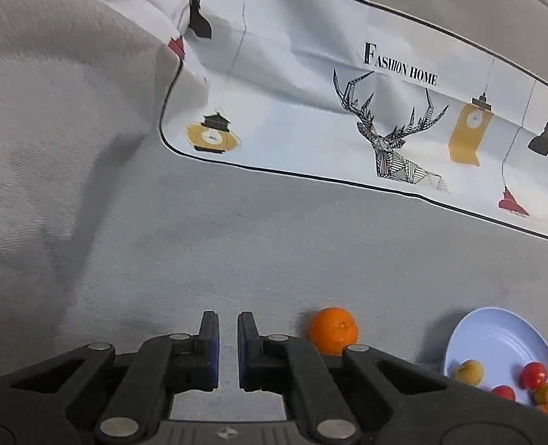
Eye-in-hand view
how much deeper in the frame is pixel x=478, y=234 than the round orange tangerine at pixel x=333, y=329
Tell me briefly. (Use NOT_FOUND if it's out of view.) That's about 17.2 centimetres.
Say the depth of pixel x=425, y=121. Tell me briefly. Its depth is about 50.3 centimetres.
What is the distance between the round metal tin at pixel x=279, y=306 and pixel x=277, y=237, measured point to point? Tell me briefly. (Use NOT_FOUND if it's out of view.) NOT_FOUND
